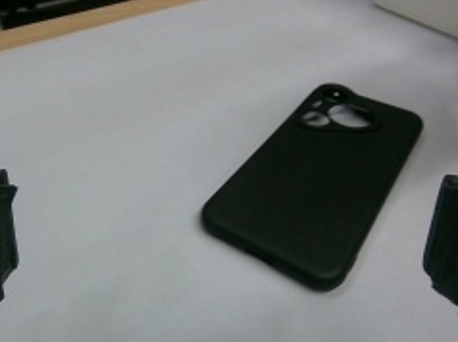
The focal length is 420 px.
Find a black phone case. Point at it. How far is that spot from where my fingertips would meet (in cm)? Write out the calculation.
Where the fingertips would meet: at (219, 197), depth ≈ 11.2 cm
Black phone case: at (293, 210), depth ≈ 21.5 cm
Forward = object depth - fingertip depth = 21.5 - 11.2 = 10.3 cm
Right of the fingertips ≈ 4.8 cm
Down from the fingertips ≈ 1.3 cm
Distance = sqrt(forward^2 + right^2 + down^2) = sqrt(10.3^2 + 4.8^2 + 1.3^2) = 11.4 cm
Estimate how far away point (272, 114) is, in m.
0.296
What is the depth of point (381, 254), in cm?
20.5
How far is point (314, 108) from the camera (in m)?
0.281
